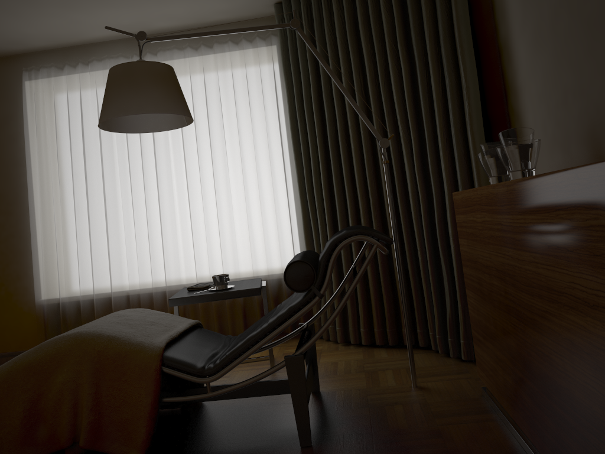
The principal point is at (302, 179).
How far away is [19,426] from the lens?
81.7 inches

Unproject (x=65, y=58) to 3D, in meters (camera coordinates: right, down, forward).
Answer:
(-1.92, -0.99, 4.23)

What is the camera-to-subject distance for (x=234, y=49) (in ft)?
13.3

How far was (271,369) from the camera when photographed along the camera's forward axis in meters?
2.04

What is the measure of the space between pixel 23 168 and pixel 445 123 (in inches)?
130

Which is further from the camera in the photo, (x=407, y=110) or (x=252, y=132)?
(x=252, y=132)

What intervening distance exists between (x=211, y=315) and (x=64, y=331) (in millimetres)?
1141

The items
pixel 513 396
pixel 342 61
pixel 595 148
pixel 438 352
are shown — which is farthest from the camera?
pixel 342 61

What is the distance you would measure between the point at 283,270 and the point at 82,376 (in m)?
1.94

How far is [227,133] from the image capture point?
401 cm

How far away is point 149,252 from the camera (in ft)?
13.1

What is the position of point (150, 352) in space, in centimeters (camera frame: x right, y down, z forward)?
(-60, 68, 208)

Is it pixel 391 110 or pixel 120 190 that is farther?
pixel 120 190

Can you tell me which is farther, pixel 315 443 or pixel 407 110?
pixel 407 110

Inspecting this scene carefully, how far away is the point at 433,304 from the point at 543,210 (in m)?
1.87

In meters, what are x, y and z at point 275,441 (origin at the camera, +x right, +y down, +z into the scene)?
(-0.11, 1.03, 2.07)

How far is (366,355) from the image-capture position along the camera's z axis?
124 inches

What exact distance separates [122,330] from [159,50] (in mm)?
2519

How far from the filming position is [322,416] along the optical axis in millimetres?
2267

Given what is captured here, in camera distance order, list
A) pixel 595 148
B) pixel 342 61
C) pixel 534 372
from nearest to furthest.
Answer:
pixel 534 372
pixel 595 148
pixel 342 61

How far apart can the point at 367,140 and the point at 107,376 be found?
201 cm

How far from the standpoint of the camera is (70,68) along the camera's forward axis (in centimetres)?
415

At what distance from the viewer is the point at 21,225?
4.17 meters
